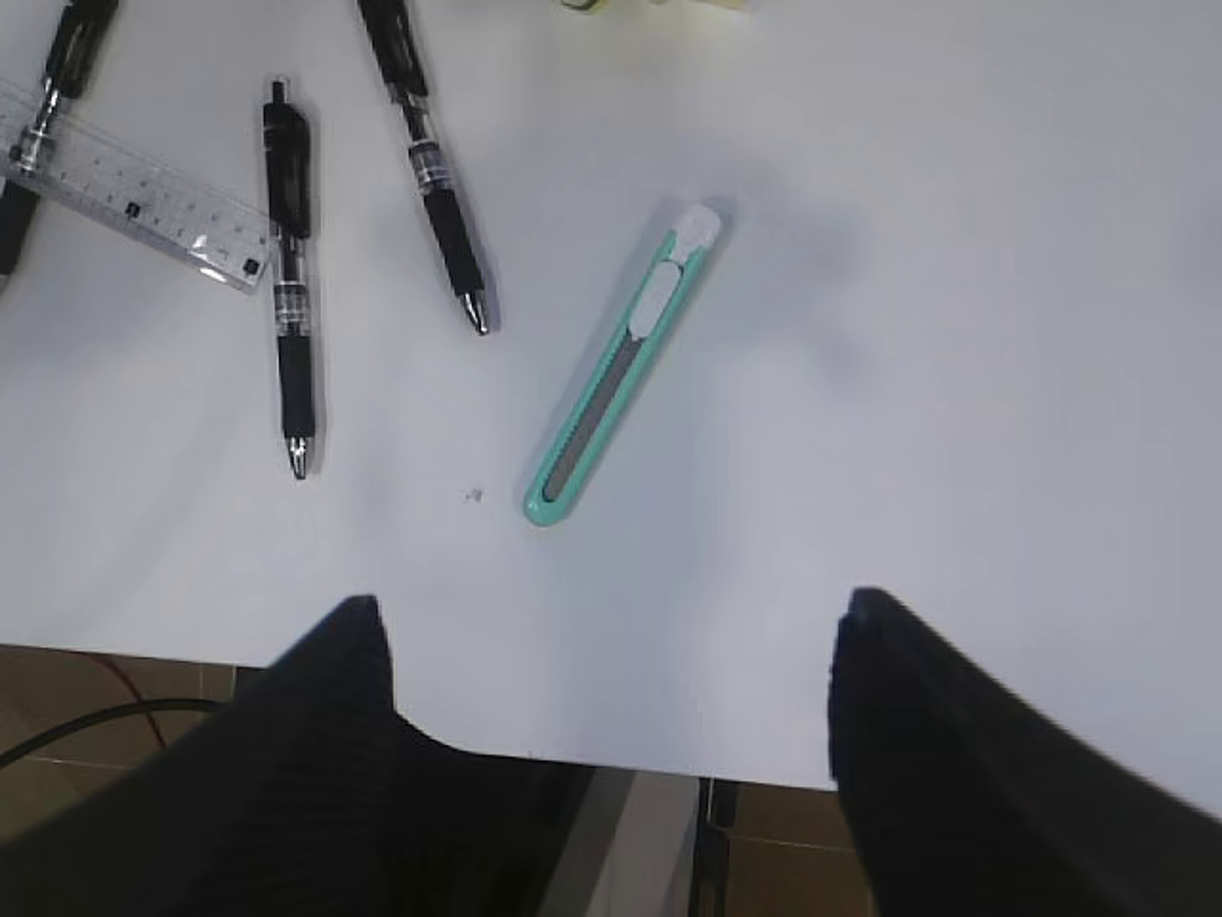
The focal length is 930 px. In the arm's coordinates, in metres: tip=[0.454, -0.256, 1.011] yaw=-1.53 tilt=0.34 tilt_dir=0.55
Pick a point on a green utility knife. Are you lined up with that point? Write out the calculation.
Green utility knife: pixel (625, 363)
Going straight down, the gripper lands at: (700, 415)
Offset right in the picture ≈ -0.026 m
Offset up in the picture ≈ 0.019 m
Picture right, in the arm's axes = (cos(yaw), sin(yaw)) = (cos(-1.53), sin(-1.53)) = (0.041, -0.999)
Picture up, in the arm's axes = (-sin(yaw), cos(yaw)) = (0.999, 0.041)
Move = offset right * picture right + offset up * picture up = -0.026 * (0.041, -0.999) + 0.019 * (0.999, 0.041) = (0.018, 0.027) m
Goal = tip + move = (0.454, -0.256) + (0.018, 0.027) = (0.472, -0.229) m
Length of the move = sqrt(0.018^2 + 0.027^2) = 0.032 m
Lined up (within 0.02 m)? 0.032 >= 0.02, so no
